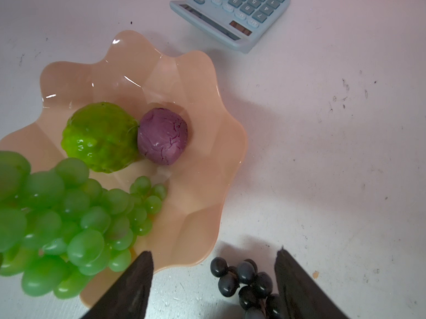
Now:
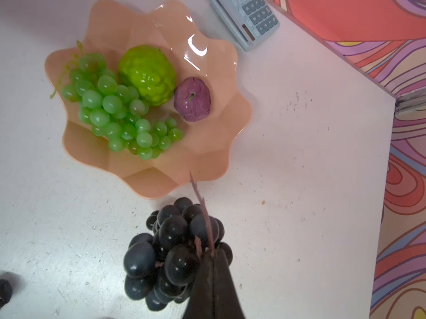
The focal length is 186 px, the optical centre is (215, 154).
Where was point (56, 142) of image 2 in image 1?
hidden
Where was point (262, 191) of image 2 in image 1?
[309, 253]
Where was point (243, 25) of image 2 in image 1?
[231, 22]
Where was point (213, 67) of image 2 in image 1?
[188, 88]
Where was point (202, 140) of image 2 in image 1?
[190, 192]
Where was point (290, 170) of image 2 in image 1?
[358, 209]
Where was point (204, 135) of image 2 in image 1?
[194, 184]
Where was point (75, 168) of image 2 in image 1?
hidden
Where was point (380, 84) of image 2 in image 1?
out of view
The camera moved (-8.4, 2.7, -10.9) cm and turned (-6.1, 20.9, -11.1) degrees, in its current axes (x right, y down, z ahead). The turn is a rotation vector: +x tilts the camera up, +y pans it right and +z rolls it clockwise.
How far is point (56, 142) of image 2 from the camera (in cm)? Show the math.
In image 1: hidden, so can't triangulate
Depth ~ 25.6 cm
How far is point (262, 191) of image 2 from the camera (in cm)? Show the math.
In image 1: (309, 253)
Lens distortion: small, but non-square pixels can throw off triangulation
Depth ~ 34.6 cm
